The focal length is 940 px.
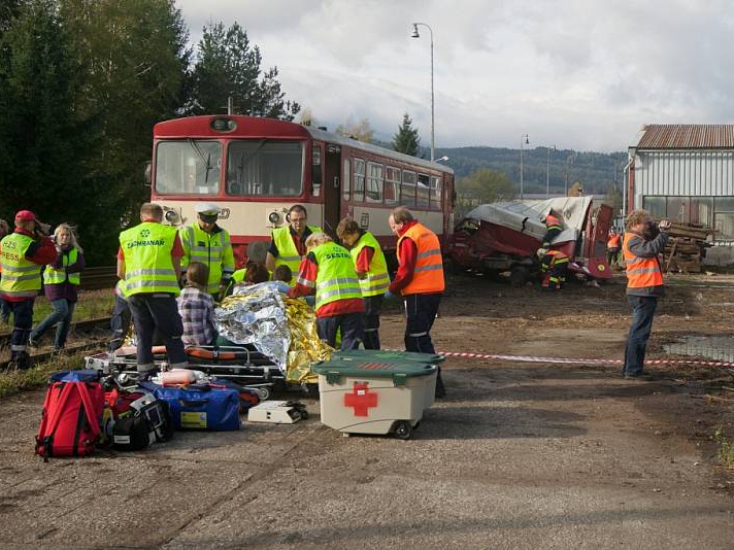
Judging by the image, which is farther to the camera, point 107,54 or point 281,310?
point 107,54

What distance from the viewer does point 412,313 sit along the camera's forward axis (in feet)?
29.5

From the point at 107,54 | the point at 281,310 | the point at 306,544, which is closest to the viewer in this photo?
the point at 306,544

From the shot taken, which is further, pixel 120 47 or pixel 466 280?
pixel 120 47

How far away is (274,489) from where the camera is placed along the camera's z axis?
5.78 m

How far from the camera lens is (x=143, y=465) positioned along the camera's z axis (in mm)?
6372

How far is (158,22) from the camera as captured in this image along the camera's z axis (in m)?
40.4

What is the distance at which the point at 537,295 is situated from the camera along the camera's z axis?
21743 millimetres

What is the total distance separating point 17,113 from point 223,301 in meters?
20.0

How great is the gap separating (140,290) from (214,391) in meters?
1.40

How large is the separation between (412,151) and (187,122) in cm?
6293

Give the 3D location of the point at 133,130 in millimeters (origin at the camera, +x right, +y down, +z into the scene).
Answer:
(-9985, -6194, 40009)

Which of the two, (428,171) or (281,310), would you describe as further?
(428,171)

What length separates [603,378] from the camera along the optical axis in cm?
1008

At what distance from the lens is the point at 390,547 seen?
15.6ft

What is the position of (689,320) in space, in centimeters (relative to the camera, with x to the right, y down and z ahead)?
(560, 80, 1629)

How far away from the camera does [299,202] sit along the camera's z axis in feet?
48.6

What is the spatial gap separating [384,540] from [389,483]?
1073 millimetres

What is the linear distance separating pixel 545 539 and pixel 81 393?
3.43 metres

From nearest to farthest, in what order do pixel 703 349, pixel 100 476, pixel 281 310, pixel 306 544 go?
pixel 306 544, pixel 100 476, pixel 281 310, pixel 703 349

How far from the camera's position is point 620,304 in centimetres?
1937

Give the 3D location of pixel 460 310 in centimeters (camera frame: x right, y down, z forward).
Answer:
(181, 69, 1814)

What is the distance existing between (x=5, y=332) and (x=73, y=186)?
15050 mm
